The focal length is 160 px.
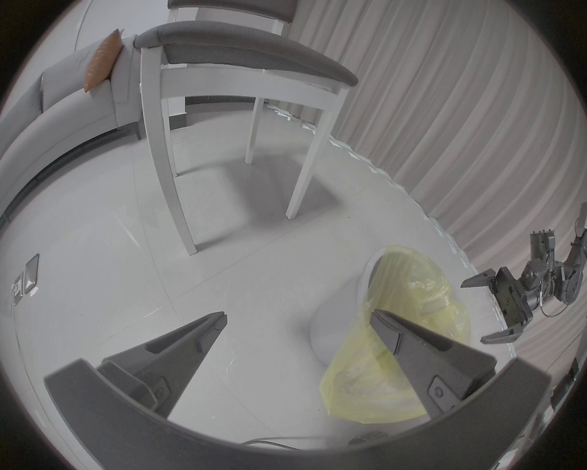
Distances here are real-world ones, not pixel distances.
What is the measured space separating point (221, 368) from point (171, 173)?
1.254 ft

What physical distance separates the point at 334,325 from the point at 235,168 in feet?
2.268

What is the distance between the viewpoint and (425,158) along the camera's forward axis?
35.68 inches

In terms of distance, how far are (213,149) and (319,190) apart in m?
0.580

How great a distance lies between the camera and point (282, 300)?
382 millimetres

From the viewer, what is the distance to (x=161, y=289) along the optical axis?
11.78 inches

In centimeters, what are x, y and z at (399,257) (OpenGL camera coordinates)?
(17.9, -3.7, -23.8)

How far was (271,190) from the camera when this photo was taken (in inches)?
24.46

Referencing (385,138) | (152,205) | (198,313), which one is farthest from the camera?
(385,138)

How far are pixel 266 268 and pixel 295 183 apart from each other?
1.432 ft

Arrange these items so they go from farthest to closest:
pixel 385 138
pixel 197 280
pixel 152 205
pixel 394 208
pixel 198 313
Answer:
pixel 385 138
pixel 394 208
pixel 152 205
pixel 197 280
pixel 198 313

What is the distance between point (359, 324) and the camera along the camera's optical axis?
0.155 metres

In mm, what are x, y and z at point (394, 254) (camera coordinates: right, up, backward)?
(169, -32, -237)

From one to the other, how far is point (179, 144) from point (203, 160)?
0.251m

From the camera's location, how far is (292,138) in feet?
3.493

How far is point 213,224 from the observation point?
0.451m

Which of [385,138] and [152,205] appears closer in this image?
[152,205]

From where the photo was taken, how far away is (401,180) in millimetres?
1098

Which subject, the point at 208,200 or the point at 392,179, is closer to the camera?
the point at 208,200

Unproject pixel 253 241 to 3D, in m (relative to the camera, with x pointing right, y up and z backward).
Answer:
(-0.119, -0.018, -0.459)

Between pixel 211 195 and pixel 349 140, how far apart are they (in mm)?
1336

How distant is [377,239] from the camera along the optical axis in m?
0.643

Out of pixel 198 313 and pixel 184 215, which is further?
pixel 184 215
